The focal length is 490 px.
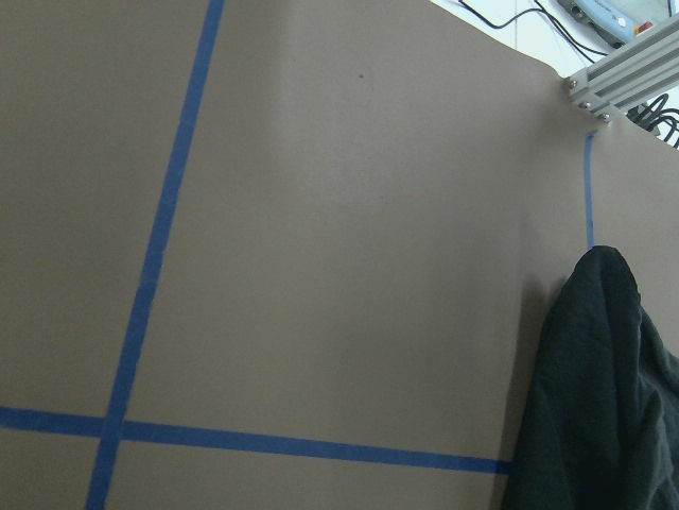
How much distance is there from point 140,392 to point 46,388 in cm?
4.5

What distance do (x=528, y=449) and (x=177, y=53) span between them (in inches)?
14.88

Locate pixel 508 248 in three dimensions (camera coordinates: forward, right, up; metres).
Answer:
(0.434, 0.148, 0.009)

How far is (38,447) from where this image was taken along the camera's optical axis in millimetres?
241

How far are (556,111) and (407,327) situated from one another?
31.0 centimetres

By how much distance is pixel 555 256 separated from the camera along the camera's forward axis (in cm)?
46.3

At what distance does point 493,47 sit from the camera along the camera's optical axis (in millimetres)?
490

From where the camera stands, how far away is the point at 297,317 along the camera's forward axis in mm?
323

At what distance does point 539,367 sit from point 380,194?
0.20 metres

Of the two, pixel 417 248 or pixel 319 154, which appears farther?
pixel 417 248

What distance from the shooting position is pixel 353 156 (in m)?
0.38

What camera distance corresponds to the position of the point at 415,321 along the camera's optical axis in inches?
14.41

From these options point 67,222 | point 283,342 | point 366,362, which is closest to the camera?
point 67,222

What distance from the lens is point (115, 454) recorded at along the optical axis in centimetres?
25.6

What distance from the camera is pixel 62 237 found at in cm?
26.7

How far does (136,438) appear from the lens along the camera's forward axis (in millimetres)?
263

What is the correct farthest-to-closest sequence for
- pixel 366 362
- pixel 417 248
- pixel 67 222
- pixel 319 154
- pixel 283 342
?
pixel 417 248
pixel 319 154
pixel 366 362
pixel 283 342
pixel 67 222

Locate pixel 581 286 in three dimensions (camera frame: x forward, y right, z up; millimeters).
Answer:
(418, 205, -24)

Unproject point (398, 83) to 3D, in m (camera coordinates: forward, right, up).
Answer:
(0.415, 0.049, 0.147)

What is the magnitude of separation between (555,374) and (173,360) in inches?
11.94

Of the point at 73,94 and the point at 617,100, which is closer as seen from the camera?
the point at 73,94

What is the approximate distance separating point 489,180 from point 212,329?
280 millimetres

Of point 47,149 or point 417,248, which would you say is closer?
point 47,149
